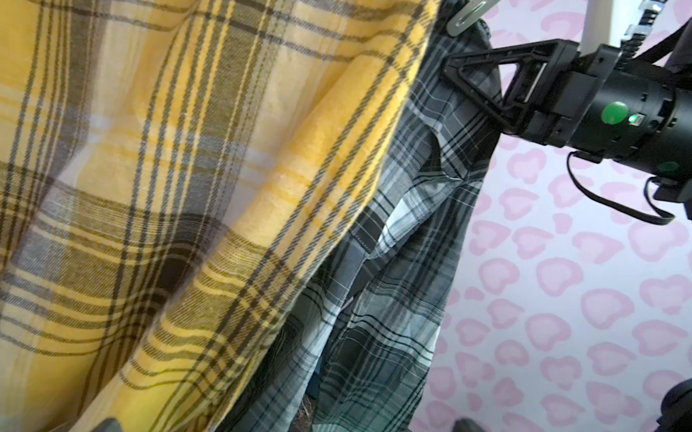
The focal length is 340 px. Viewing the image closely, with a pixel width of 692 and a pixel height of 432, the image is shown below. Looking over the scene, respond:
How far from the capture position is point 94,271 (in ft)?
0.61

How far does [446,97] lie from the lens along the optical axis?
1.100ft

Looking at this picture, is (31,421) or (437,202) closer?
(31,421)

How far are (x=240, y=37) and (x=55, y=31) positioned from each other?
0.14 m

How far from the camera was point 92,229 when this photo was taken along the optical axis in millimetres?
182

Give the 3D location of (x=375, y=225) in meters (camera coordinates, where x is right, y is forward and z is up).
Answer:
(0.024, 0.321, -0.009)

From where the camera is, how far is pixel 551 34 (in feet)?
2.38

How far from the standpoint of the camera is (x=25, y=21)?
20.6 centimetres

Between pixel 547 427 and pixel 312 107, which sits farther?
pixel 547 427

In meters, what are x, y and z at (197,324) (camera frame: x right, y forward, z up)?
(-0.083, 0.172, -0.056)

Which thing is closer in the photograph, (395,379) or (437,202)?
(437,202)

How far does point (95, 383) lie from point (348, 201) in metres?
0.22

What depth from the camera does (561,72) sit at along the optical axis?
0.962 feet

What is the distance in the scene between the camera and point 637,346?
0.67 metres

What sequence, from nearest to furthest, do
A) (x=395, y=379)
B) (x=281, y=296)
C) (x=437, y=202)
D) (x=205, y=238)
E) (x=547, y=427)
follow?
1. (x=281, y=296)
2. (x=205, y=238)
3. (x=437, y=202)
4. (x=395, y=379)
5. (x=547, y=427)

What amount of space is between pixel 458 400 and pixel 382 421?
1.454 ft

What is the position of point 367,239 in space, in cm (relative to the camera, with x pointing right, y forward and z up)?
(1.7, 31.6, -2.1)

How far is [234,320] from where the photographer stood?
180mm

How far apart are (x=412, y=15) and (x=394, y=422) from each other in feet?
1.33

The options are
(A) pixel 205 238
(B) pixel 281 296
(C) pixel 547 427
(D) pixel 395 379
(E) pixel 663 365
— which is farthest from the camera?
(C) pixel 547 427

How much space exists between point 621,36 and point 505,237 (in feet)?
1.62

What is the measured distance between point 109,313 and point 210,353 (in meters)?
0.08

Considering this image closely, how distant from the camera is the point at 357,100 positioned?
0.587ft
